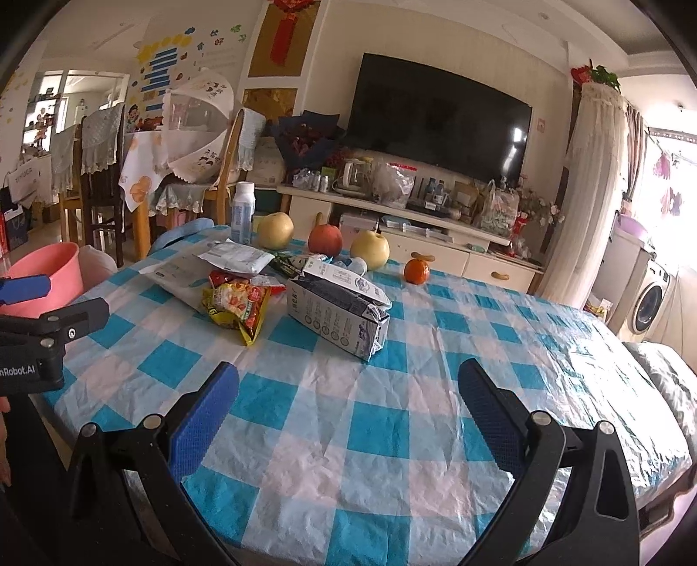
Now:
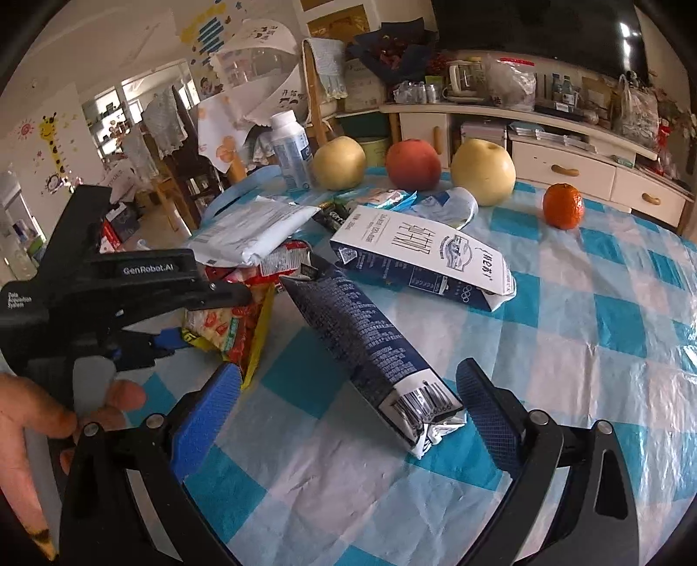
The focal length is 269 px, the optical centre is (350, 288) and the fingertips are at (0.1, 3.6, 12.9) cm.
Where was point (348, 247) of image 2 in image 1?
[312, 276]
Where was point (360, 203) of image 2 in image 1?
[303, 258]
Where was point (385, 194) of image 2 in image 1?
[317, 255]
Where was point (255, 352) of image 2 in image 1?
[259, 323]
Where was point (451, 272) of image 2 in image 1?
[361, 292]
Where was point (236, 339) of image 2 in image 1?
[250, 314]
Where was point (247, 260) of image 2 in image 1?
[253, 272]
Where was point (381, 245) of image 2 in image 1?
[328, 277]
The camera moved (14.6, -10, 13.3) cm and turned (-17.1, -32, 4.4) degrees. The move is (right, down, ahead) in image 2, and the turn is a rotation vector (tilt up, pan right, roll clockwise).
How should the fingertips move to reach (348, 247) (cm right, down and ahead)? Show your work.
Match in image 1: (312, 276)
Lens distortion: small
With the camera's turn undone = (312, 276) rotated by (17.1, 32, -4.4) degrees = (469, 182)
Parallax in x = 469 - 348 = 121 px
Pixels from centre = 469 - 350 = 119 px
Depth = (focal length * move right - pixels from centre * move ahead) / parallax = (269 * 14.6 - 119 * 13.3) / 121 = (3927.4 - 1582.7) / 121 = 2344.7 / 121 = 19.4 cm
Right of the camera = (x - centre x) * depth / focal length = (348 - 350) * 19.4 / 269 = -0.1 cm
Down from the camera = (y - centre y) * depth / focal length = (247 - 288) * 19.4 / 269 = -3.0 cm
From the fingertips = (right, down, depth) - fingertips = (-0.1, -3.0, 19.4) - (0.1, 3.6, 12.9) = (-0.2, -6.6, 6.5) cm
Would closing now pinch that exact spot? no
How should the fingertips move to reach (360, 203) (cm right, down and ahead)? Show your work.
Match in image 1: (303, 258)
Lens distortion: small
With the camera's turn undone = (303, 258) rotated by (17.1, 32, -4.4) degrees = (457, 162)
Parallax in x = 457 - 360 = 97 px
Pixels from centre = 457 - 350 = 107 px
Depth = (focal length * move right - pixels from centre * move ahead) / parallax = (269 * 14.6 - 107 * 13.3) / 97 = (3927.4 - 1423.1) / 97 = 2504.3 / 97 = 25.8 cm
Right of the camera ≈ 1.0 cm
Down from the camera ≈ -8.4 cm
From the fingertips = (right, down, depth) - fingertips = (1.0, -8.4, 25.8) - (0.1, 3.6, 12.9) = (0.9, -12.0, 12.9) cm
Would closing now pinch that exact spot? no
